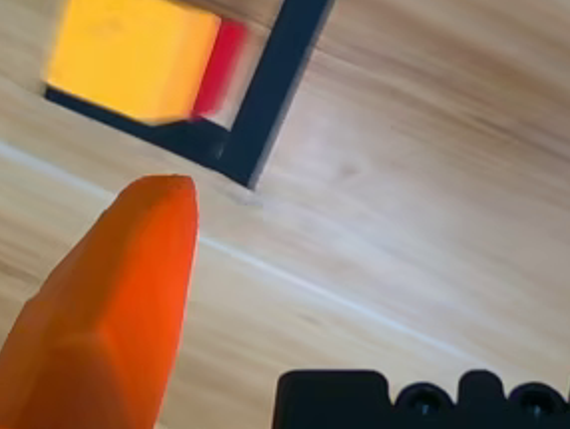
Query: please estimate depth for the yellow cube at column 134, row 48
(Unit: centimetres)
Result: 26.0cm
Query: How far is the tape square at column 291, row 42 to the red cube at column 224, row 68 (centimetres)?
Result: 3.2cm
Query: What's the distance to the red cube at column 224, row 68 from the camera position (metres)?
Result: 0.321m
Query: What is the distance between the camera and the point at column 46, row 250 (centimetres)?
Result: 37.1cm
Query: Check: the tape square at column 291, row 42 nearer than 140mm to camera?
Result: no
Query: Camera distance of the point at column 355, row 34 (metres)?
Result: 0.324m
